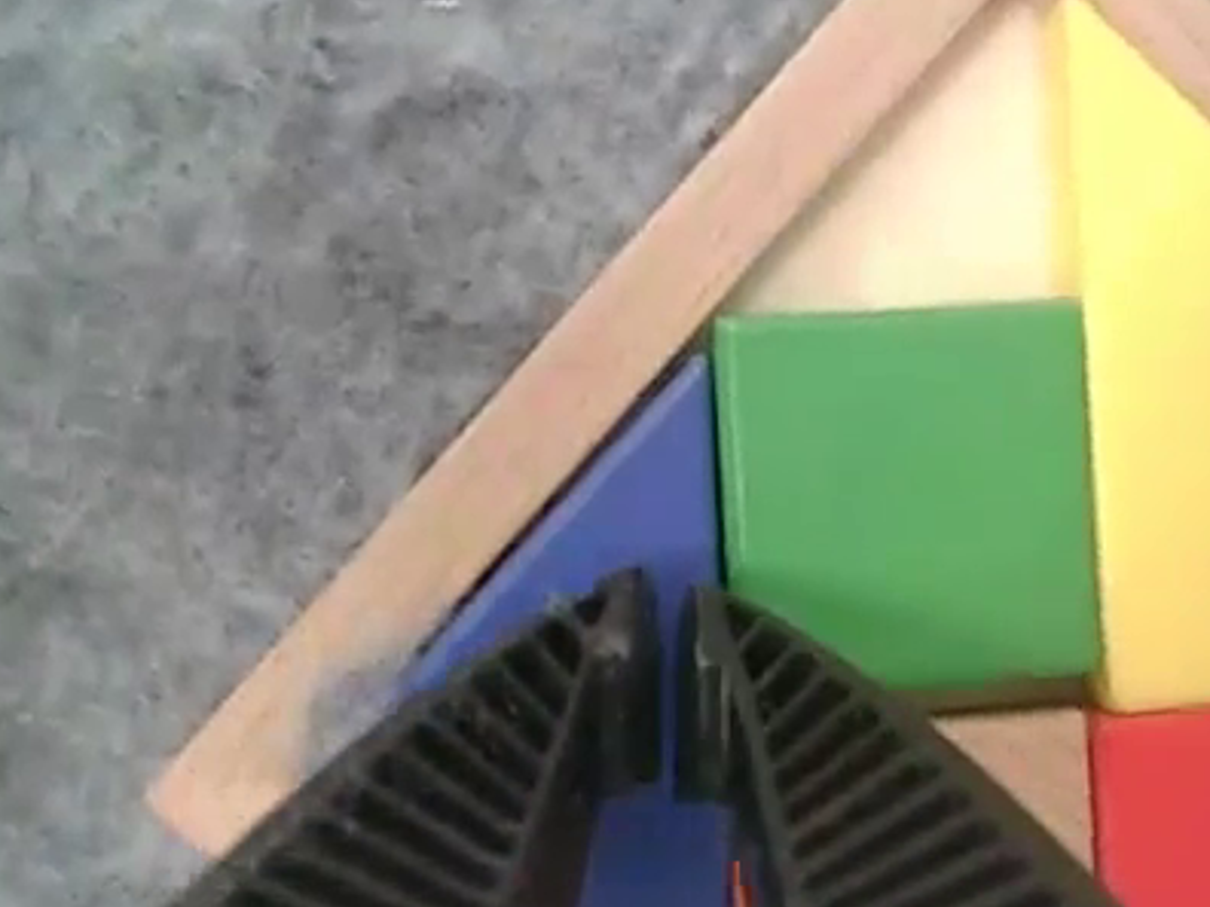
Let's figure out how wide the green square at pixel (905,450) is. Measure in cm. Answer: About 3.7 cm across.
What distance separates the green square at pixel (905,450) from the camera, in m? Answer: The depth is 0.136 m.
